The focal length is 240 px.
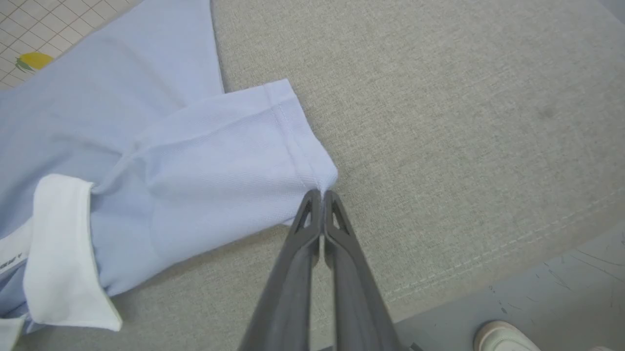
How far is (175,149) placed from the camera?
180 mm

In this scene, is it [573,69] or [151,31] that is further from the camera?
[151,31]

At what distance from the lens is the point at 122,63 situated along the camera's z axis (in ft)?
0.80

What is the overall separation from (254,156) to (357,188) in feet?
0.24

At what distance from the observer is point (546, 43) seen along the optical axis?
6.23 inches

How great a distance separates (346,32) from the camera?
19.7 cm

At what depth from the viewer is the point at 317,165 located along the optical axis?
15.0cm

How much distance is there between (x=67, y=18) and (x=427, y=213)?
1094mm

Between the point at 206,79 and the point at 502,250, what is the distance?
0.841 ft

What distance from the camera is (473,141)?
15.4 cm

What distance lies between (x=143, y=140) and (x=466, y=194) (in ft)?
0.76

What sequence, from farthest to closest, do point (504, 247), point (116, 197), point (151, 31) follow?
1. point (151, 31)
2. point (116, 197)
3. point (504, 247)

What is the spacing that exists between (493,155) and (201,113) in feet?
0.67

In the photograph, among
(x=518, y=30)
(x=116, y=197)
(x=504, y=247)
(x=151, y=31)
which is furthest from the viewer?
(x=151, y=31)

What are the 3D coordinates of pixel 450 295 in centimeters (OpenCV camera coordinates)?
(8.4, 7.3, 14.4)

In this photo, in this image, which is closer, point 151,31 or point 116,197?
point 116,197

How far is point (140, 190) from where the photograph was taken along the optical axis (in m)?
0.19

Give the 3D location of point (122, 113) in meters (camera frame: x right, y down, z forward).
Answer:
(-0.183, -0.060, 0.227)

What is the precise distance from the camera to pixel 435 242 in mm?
144

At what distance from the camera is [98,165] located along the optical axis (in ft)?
0.72

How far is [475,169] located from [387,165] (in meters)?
0.05

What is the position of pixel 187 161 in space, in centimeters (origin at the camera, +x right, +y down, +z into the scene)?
(-9.1, -1.0, 17.4)
